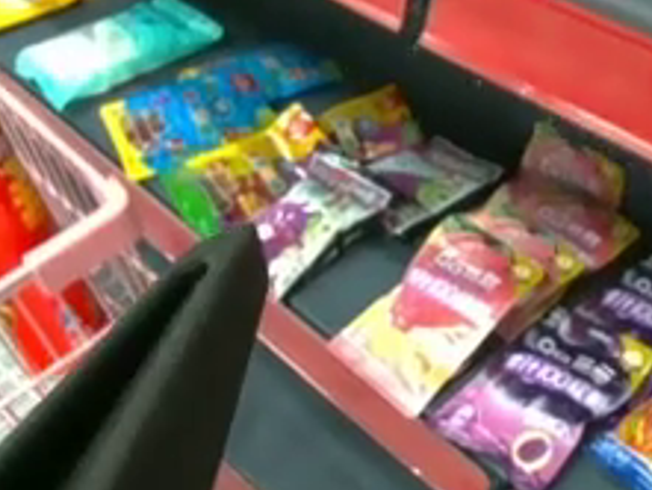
From this vantage point, how far off is the point at (582, 385), in inches? No need to be exact. Answer: Roughly 28 inches.
How far into the scene is the point at (626, 84), counting from the camera, in inches? No need to be exact. Answer: Roughly 14 inches.
how far away is the point at (104, 1) from the camera in this shot
[inches] No need to be exact. Answer: Roughly 52 inches.
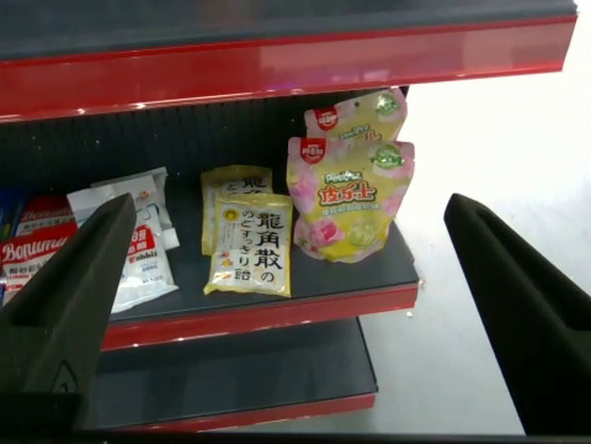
From this vantage point, how far off is the point at (137, 21), in inches? No need to be exact. Answer: Roughly 11 inches.
How far into the scene is the point at (177, 225), counting from the camera, in inches? No need to be exact. Answer: Roughly 27 inches.
how far away is the point at (590, 249) from the camera in this shot
[inches] No need to be exact. Answer: Roughly 51 inches.
